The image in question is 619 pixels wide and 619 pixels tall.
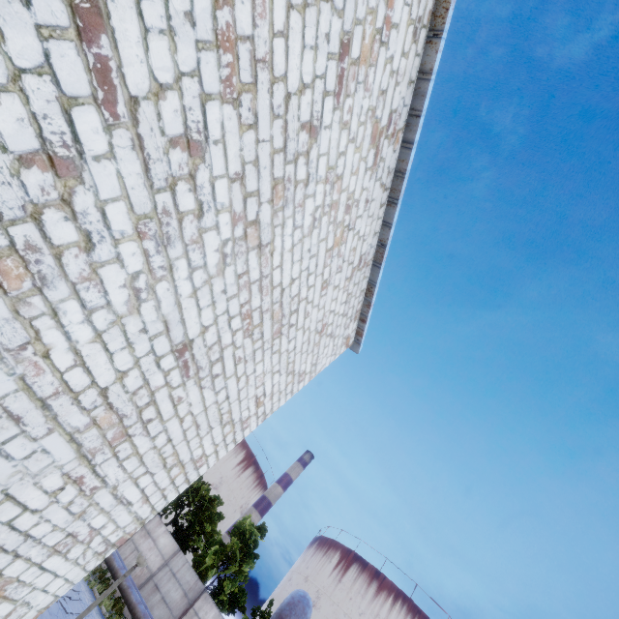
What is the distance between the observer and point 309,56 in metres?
4.00

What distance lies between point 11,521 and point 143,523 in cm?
289

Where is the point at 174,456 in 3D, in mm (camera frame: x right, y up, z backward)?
(-2621, -2865, -6012)

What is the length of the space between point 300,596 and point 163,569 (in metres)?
18.4

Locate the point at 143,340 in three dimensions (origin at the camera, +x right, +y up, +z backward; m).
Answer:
(-2.24, -0.42, -4.18)

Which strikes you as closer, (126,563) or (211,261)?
(211,261)

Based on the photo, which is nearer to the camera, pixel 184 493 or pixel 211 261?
pixel 211 261

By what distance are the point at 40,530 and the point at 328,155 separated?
7.10 m

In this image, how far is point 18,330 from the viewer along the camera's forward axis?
9.92 ft

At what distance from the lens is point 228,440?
7.35 meters

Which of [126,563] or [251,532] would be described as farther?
[251,532]

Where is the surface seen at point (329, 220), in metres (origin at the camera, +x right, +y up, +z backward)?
(0.39, 1.76, -6.09)

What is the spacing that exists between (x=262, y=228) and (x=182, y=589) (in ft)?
77.0

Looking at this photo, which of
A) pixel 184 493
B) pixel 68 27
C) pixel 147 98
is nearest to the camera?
pixel 68 27

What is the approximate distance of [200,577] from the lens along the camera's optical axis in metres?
21.3

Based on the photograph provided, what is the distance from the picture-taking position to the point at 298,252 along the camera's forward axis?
584cm

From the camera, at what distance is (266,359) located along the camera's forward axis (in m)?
6.85

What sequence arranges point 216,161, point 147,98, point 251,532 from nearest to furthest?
1. point 147,98
2. point 216,161
3. point 251,532

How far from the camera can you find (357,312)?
9.66 metres

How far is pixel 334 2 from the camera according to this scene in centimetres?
388

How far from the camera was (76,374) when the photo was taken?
3.69 metres

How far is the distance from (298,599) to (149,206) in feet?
25.4

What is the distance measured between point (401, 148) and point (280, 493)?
285 feet
